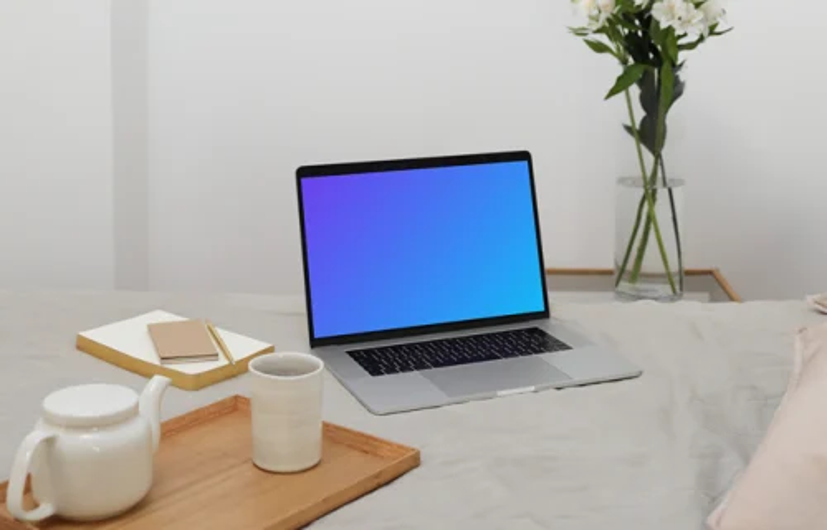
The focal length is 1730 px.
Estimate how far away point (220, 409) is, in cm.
199.4
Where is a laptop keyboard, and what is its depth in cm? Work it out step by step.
Location: (455, 351)
Edge pixels: (356, 361), (568, 345)
Span in the image = √((568 − 356)² + (361 − 345)²) = 213 px
Physical span ≈ 27.4 cm
Distance from the camera = focal length × physical span ÷ span in the image = 1730 × 27.4 ÷ 213 = 222.5 cm
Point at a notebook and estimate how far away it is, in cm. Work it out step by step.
Location: (148, 358)
Edge pixels: (76, 340), (273, 350)
Span in the image = √((273 − 76)² + (350 − 340)²) = 197 px
Physical span ≈ 24.7 cm
Distance from the camera = focal length × physical span ÷ span in the image = 1730 × 24.7 ÷ 197 = 216.9 cm
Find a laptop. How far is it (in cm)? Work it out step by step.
Location: (435, 282)
Edge pixels: (296, 179), (624, 378)
Span in the image = √((624 − 296)² + (378 − 179)²) = 384 px
Physical span ≈ 51.1 cm
Distance from the camera = focal length × physical span ÷ span in the image = 1730 × 51.1 ÷ 384 = 230.2 cm
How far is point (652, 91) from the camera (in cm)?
275.0
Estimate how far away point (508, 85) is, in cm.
320.4
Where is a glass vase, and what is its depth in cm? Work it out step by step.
Location: (649, 239)
Edge pixels: (649, 183), (649, 298)
Span in the image = 298 − 183 = 115 px
Physical span ≈ 18.7 cm
Distance from the camera = focal length × physical span ÷ span in the image = 1730 × 18.7 ÷ 115 = 281.3 cm
